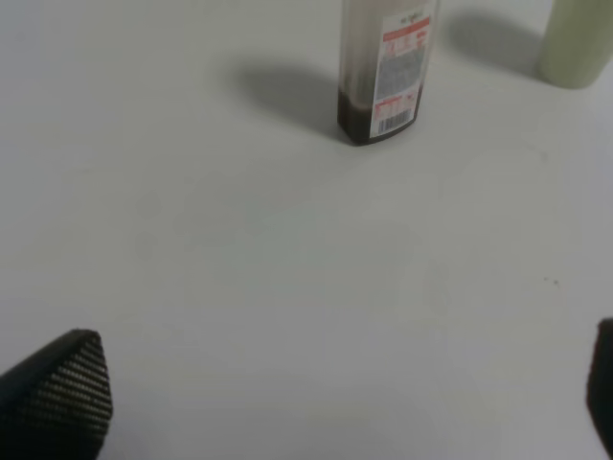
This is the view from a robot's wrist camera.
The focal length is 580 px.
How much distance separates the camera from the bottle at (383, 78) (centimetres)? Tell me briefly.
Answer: Around 39.6 cm.
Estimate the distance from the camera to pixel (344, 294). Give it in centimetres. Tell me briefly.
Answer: Estimated at 37.3 cm.
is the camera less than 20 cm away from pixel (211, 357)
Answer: No.
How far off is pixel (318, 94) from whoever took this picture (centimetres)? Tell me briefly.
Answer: Depth: 49.6 cm.
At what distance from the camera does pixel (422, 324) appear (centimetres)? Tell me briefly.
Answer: 36.1 cm.
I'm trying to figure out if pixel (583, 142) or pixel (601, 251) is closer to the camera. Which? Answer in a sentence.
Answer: It's pixel (601, 251).
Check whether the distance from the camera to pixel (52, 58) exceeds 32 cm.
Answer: Yes.
